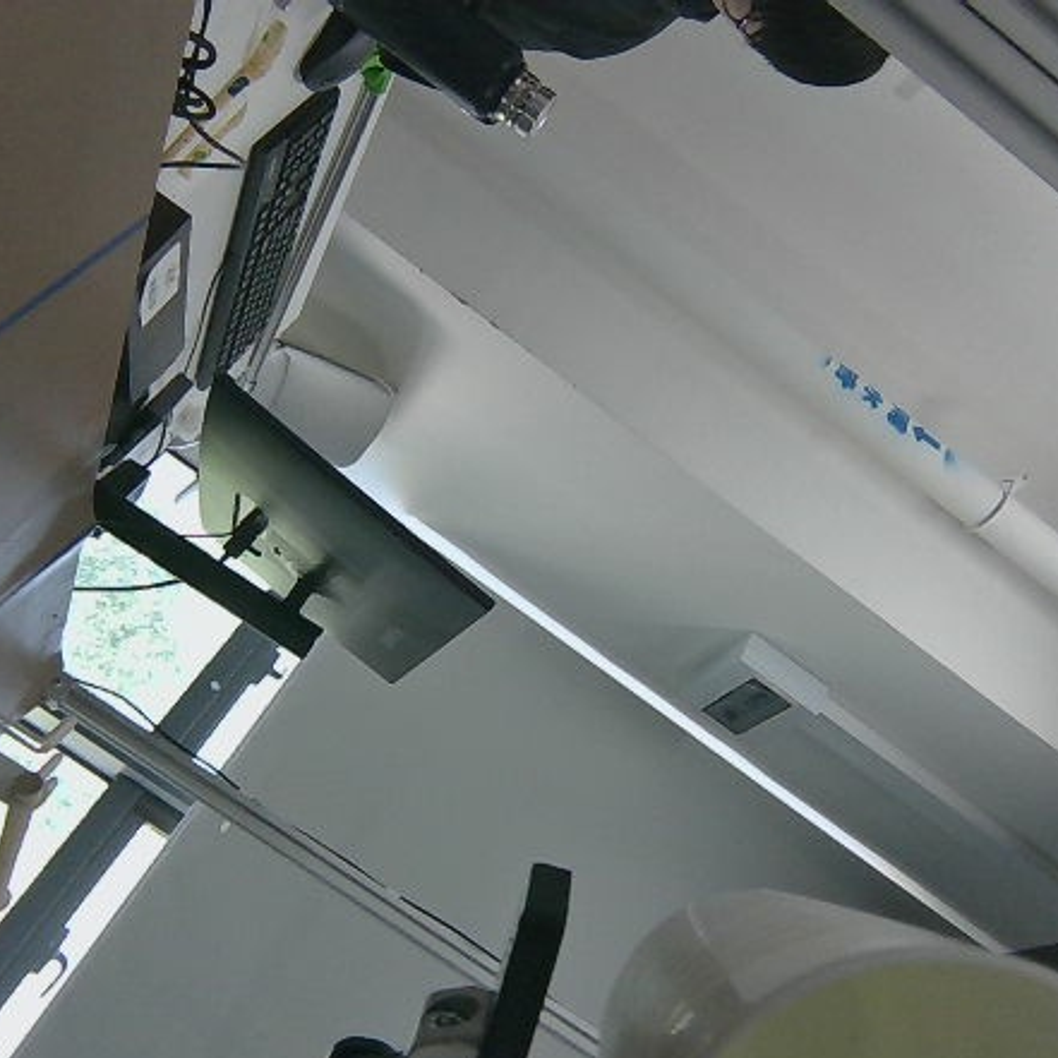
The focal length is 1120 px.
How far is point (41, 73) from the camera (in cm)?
49.6
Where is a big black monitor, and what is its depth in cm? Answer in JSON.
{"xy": [341, 562], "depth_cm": 111.2}
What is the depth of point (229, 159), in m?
1.05
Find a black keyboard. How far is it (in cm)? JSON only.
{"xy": [284, 157], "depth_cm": 114.2}
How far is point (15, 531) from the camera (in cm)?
86.4
